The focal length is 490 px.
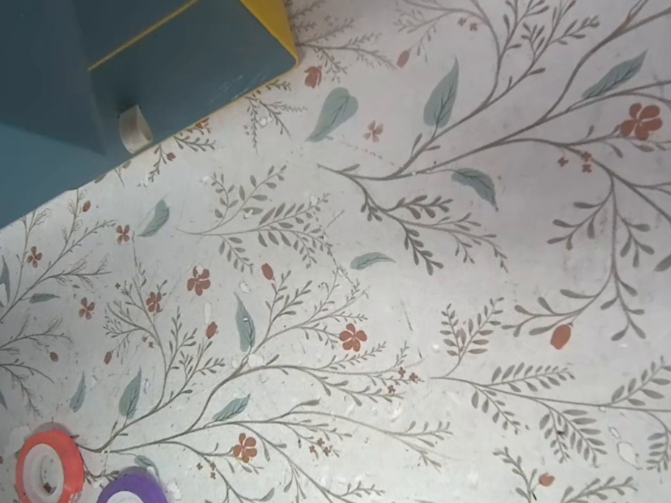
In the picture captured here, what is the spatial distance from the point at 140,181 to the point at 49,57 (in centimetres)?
22.3

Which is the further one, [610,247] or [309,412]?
[309,412]

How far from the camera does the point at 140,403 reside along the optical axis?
1.041ft

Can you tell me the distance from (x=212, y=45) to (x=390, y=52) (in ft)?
0.299

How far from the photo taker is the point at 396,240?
257 mm

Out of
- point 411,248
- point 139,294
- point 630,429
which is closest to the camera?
point 630,429

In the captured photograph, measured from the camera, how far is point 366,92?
274 mm

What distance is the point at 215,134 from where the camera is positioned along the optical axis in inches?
12.38

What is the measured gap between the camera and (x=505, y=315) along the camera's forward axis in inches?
9.02

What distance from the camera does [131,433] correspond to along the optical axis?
31.8cm

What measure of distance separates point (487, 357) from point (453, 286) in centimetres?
3.6

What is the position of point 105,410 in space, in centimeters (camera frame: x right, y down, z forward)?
(-15.0, 9.9, 32.9)

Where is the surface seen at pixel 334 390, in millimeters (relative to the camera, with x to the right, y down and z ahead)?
(0, 70, 262)

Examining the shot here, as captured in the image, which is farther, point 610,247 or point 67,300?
point 67,300

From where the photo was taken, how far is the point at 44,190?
13.3 cm

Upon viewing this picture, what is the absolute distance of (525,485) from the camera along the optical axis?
0.217 m

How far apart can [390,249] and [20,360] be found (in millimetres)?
288

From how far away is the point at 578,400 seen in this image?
8.34 inches

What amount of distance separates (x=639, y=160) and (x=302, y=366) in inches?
7.49

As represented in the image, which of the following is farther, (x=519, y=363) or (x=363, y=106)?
(x=363, y=106)

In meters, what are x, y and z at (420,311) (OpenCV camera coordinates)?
(0.044, 0.029, 0.247)

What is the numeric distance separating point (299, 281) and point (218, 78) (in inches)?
4.38

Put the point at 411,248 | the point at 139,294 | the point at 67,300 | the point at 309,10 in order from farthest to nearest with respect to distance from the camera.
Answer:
the point at 67,300 → the point at 139,294 → the point at 309,10 → the point at 411,248
